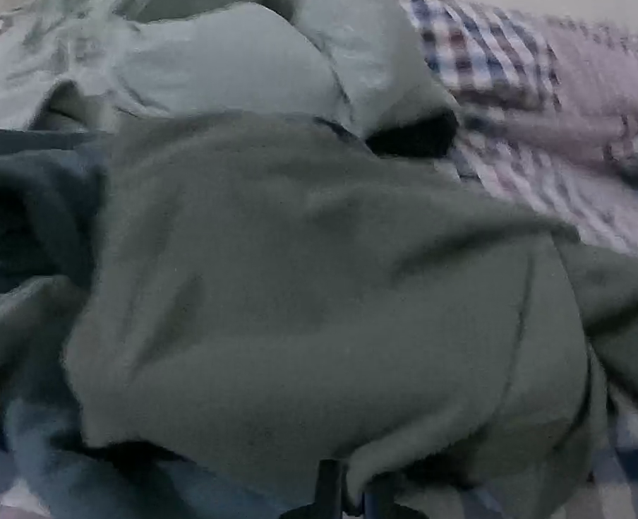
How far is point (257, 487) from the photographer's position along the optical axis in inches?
4.71

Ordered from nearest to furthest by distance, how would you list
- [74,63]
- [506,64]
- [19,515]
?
[19,515], [74,63], [506,64]

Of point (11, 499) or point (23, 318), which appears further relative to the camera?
point (23, 318)

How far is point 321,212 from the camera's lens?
0.174m

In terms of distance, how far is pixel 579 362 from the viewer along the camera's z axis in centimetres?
12.1

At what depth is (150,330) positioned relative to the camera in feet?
0.423

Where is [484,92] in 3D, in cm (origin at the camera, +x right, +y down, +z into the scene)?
(24.2, -26.9, 60.1)

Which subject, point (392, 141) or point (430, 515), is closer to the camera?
point (430, 515)

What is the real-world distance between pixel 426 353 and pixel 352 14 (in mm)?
344

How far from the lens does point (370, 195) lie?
0.597 feet

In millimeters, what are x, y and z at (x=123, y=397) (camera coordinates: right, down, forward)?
(-61, 40, 120)

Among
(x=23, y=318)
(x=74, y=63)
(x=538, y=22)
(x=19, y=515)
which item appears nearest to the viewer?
(x=19, y=515)

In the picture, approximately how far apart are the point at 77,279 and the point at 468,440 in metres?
0.173

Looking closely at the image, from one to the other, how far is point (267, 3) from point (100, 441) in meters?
0.428

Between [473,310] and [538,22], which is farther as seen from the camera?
[538,22]

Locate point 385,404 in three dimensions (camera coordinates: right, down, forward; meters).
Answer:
(0.019, 0.041, 0.117)

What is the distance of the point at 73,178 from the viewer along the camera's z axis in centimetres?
17.3

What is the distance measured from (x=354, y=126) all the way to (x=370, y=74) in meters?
0.051

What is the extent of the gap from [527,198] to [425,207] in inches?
12.02

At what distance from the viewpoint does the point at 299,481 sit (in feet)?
0.390

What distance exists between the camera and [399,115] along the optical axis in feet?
1.368

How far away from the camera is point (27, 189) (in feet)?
0.494

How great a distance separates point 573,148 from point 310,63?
571 millimetres
